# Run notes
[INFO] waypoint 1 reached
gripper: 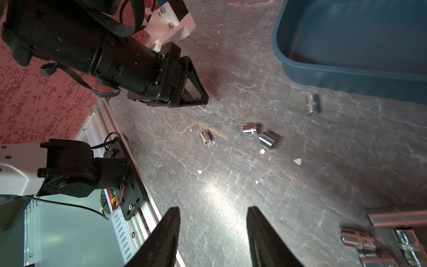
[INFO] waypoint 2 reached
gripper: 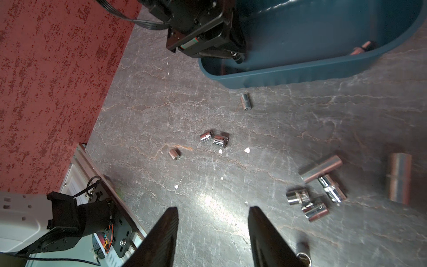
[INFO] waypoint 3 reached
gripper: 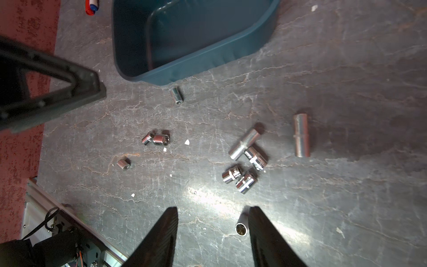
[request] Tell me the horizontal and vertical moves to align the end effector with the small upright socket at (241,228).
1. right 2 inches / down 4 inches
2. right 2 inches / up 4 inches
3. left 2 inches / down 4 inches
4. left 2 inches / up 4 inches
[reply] 1
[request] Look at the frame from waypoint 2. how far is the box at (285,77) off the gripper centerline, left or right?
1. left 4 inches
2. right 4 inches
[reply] 2
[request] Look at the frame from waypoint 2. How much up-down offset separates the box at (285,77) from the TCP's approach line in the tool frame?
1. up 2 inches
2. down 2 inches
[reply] 1
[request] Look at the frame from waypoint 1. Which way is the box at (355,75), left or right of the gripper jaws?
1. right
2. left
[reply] 1
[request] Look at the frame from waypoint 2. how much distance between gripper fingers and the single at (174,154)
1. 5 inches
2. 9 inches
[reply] 2
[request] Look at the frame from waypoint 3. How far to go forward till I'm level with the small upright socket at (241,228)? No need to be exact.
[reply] 2 inches
